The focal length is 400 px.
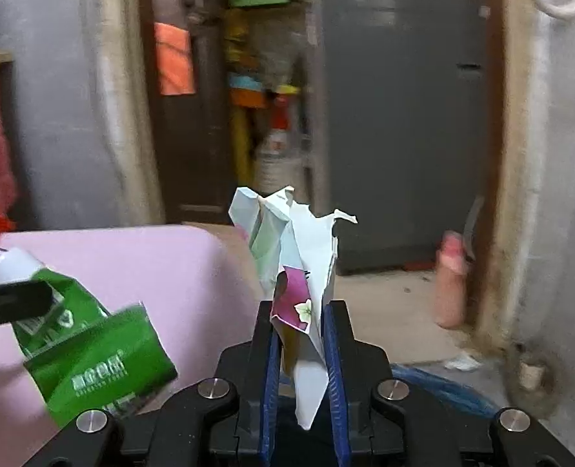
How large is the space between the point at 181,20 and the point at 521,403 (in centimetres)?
153.8

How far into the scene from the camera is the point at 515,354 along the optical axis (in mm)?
743

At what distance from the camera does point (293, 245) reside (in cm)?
14.1

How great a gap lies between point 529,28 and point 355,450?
701mm

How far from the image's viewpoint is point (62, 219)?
0.708 m

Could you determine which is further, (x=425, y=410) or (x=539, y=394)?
(x=539, y=394)

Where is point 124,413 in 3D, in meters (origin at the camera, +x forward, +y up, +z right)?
(0.122, -0.064, -0.057)

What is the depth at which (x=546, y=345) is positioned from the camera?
706 millimetres

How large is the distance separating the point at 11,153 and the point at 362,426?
2.745 ft

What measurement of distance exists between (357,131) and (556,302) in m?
0.629

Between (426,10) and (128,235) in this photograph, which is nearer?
(128,235)

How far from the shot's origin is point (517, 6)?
50.3 centimetres

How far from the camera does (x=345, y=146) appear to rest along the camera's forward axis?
3.234ft

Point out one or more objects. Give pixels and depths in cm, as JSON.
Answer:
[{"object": "crumpled white-and-pink paper wrapper", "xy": [301, 270], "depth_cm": 12.9}]

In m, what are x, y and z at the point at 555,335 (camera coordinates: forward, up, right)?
(0.676, -0.225, 0.560)

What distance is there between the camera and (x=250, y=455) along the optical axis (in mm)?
65

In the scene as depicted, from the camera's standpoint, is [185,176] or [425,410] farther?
[185,176]

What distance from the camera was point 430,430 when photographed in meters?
0.064
